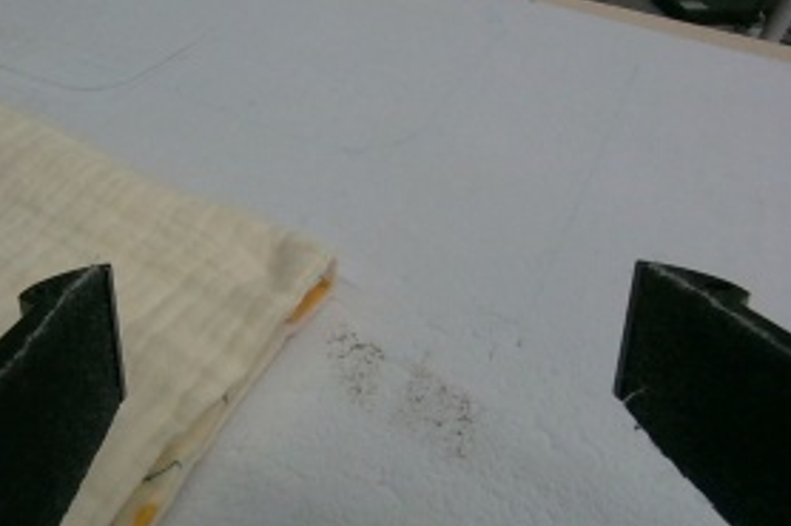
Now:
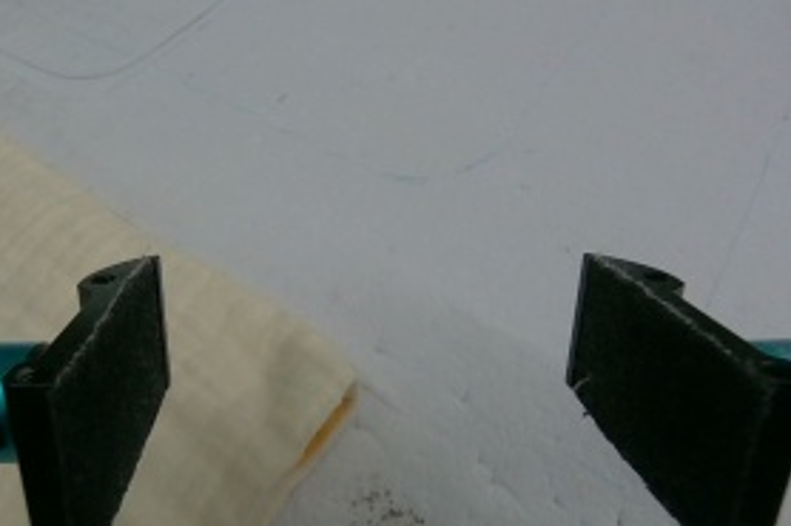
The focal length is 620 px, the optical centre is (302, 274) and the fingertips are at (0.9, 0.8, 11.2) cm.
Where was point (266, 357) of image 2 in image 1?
[267, 256]
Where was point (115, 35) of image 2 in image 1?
[114, 61]
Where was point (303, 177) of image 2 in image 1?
[274, 150]
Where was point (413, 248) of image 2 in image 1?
[360, 192]
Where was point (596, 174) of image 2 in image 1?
[487, 150]
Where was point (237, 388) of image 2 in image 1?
[248, 276]
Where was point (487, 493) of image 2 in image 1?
[425, 333]
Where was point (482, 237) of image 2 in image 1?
[409, 186]
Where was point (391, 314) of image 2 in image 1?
[347, 231]
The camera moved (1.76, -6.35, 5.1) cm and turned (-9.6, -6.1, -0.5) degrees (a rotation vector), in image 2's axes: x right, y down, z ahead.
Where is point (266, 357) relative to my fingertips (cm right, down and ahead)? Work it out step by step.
Match in image 1: (267, 256)
Lens distortion: small
Corrected for the turn = (267, 256) rotated by (9.6, 6.1, 0.5) degrees = (334, 150)
Disparity in y = 150 - 357 = -207 px
Pixels from centre = 150 - 274 = -124 px
Depth = (focal length * move down - pixels from centre * move ahead) / disparity = (620 * (-6.35) - (-124) * 5.1) / (-207) = (-3937 - (-632.4)) / (-207) = -3304.6 / (-207) = 16.0 cm
Right of the camera = (x - centre x) * depth / focal length = (266 - 302) * 16.0 / 620 = -0.9 cm
Down from the camera = (y - centre y) * depth / focal length = (357 - 274) * 16.0 / 620 = 2.1 cm
Offset = (right, down, depth) - fingertips = (-0.9, 2.1, 16.0) - (0.9, 0.8, 11.2) = (-1.8, 1.3, 4.8) cm
Between the fingers? no
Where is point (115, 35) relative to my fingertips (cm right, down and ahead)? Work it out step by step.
Match in image 1: (114, 61)
Lens distortion: small
Corrected for the turn = (114, 61) rotated by (9.6, 6.1, 0.5) degrees = (175, -57)
Disparity in y = -57 - 35 = -92 px
Pixels from centre = -57 - 274 = -331 px
Depth = (focal length * move down - pixels from centre * move ahead) / disparity = (620 * (-6.35) - (-331) * 5.1) / (-92) = (-3937 - (-1688.1)) / (-92) = -2248.9 / (-92) = 24.4 cm
Right of the camera = (x - centre x) * depth / focal length = (115 - 302) * 24.4 / 620 = -7.4 cm
Down from the camera = (y - centre y) * depth / focal length = (35 - 274) * 24.4 / 620 = -9.4 cm
Offset = (right, down, depth) - fingertips = (-7.4, -9.4, 24.4) - (0.9, 0.8, 11.2) = (-8.3, -10.2, 13.2) cm
Between the fingers? no
